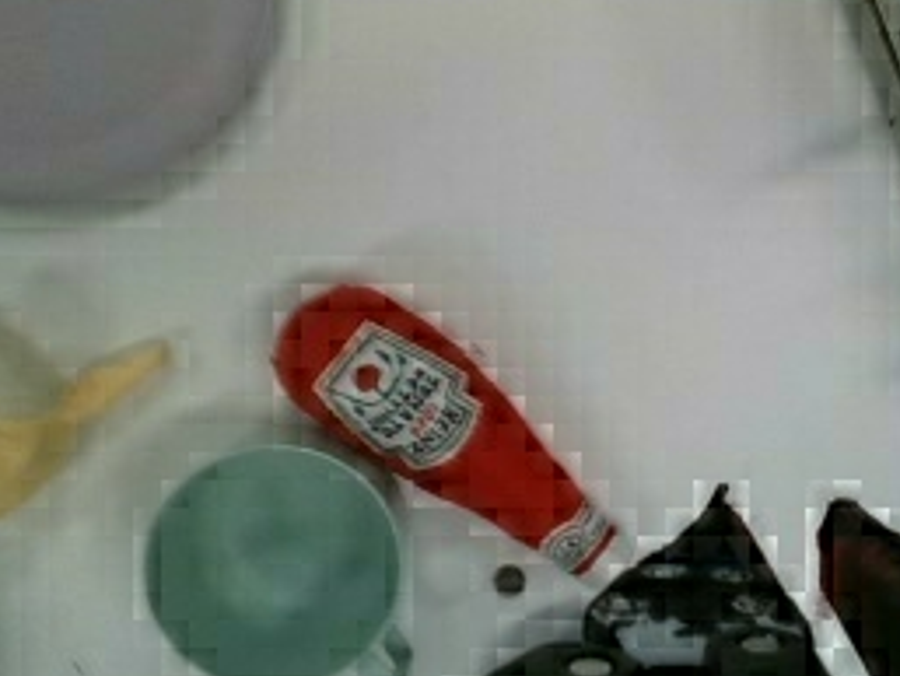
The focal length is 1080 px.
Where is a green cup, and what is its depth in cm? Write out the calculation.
Pixel: (271, 562)
Opposite edges: (145, 567), (400, 567)
Size in pixels = 400 - 145 = 255 px
Actual size: about 10.4 cm
Depth = focal length * actual size / size in pixels = 1080 * 10.4 / 255 = 44.0 cm
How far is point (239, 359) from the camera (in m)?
0.461
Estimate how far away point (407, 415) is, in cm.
44.1
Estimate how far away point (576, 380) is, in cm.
46.6
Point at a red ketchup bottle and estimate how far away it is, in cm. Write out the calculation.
Pixel: (428, 422)
Opposite edges: (292, 312), (609, 549)
Size in pixels = sqrt((609 - 292)^2 + (549 - 312)^2) = 396 px
Actual size: about 16.6 cm
Depth = focal length * actual size / size in pixels = 1080 * 16.6 / 396 = 45.3 cm
